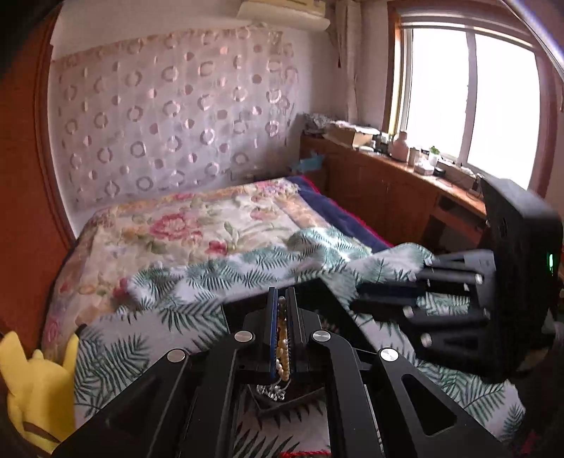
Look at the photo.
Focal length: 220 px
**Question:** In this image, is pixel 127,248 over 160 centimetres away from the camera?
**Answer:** no

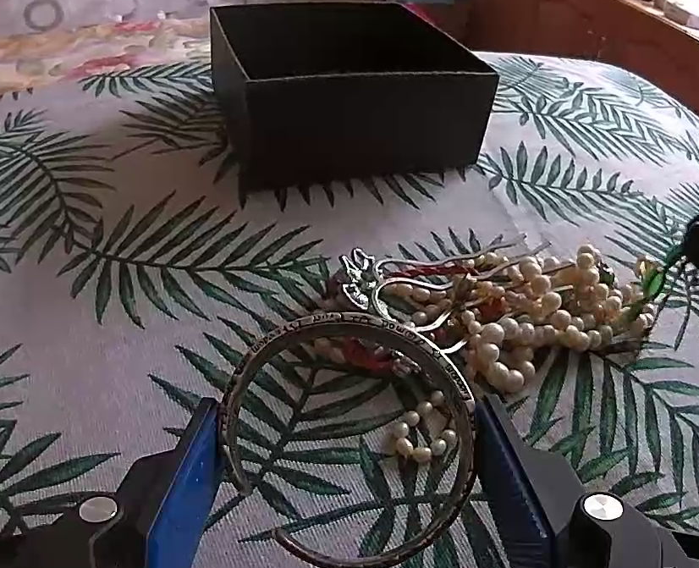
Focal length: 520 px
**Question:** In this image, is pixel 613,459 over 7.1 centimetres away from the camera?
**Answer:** yes

